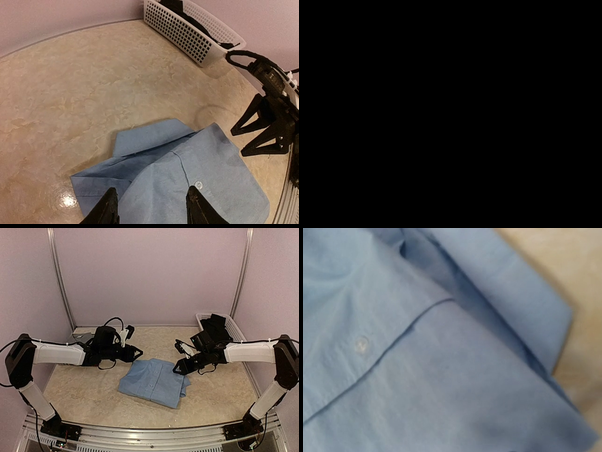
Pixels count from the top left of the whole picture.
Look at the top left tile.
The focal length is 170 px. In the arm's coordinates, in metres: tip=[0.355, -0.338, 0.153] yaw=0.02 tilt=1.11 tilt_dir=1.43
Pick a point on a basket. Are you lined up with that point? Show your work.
Basket: at (187, 30)
Spot straight below the gripper: (119, 206)
Gap right in the image ≈ 0.127 m
Gap up in the image ≈ 0.404 m
Image right, in the arm's axes = (cos(yaw), sin(yaw)) = (cos(0.02), sin(0.02)) = (1.000, 0.020)
Image up, in the arm's axes = (-sin(yaw), cos(yaw)) = (-0.020, 1.000)
Move = gap right × image right + gap up × image up = 0.127 × (1.000, 0.020) + 0.404 × (-0.020, 1.000) = (0.119, 0.407) m
Goal = tip + move = (0.355, -0.338) + (0.119, 0.407) = (0.474, 0.069) m
Distance to move = √(0.119² + 0.407²) = 0.424 m
Lined up (within 0.02 m)? 0.424 ≥ 0.02, so no
